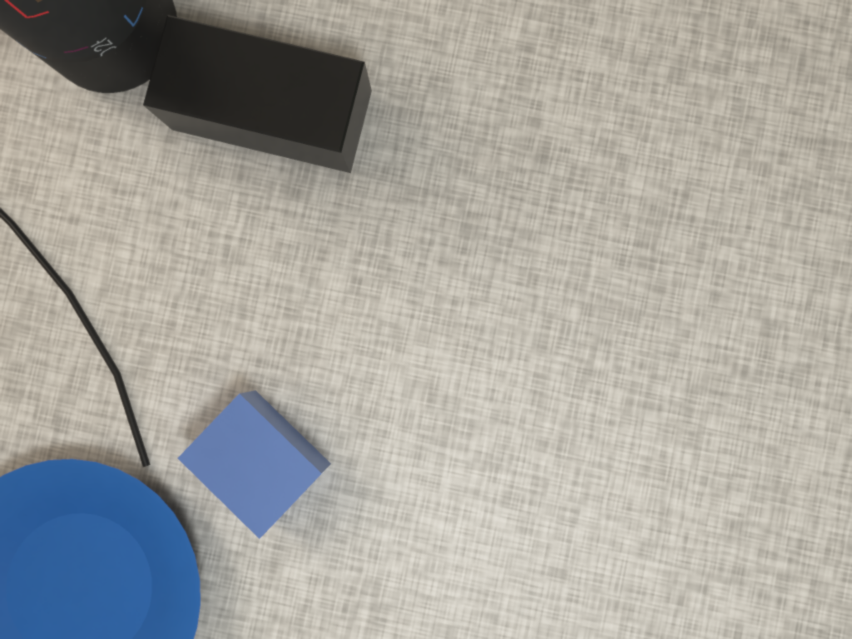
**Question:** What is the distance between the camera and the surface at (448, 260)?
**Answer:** 37.2 cm

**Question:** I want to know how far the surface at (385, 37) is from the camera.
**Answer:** 37.9 cm

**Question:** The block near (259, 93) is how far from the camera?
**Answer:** 33.7 cm

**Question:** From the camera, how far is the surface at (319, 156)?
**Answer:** 35.5 cm

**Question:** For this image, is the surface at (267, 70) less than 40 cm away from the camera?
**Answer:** Yes

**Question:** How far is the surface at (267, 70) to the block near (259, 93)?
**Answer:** 1.2 cm

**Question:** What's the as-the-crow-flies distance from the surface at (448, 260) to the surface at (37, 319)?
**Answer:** 22.8 cm

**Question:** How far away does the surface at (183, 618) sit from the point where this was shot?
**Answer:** 34.8 cm

